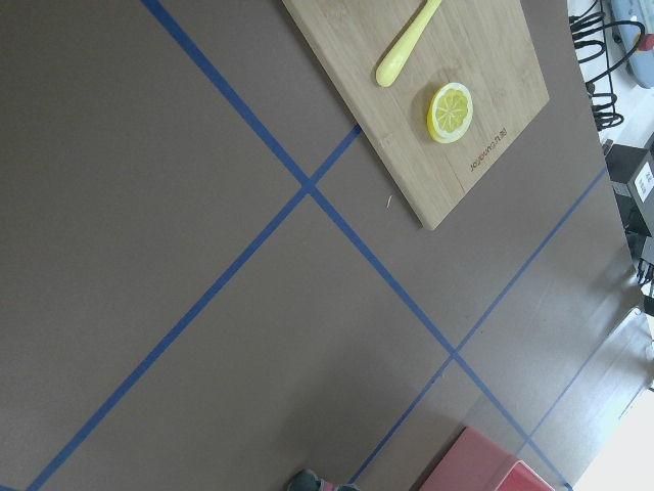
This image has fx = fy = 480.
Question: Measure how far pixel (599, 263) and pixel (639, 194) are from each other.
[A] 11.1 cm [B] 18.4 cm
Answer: B

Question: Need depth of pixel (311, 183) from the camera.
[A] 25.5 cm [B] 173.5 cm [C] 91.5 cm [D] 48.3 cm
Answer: D

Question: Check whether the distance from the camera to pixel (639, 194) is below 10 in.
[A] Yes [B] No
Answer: B

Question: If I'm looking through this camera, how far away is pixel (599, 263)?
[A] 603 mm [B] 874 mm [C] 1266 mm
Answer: B

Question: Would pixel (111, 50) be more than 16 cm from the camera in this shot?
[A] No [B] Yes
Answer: B

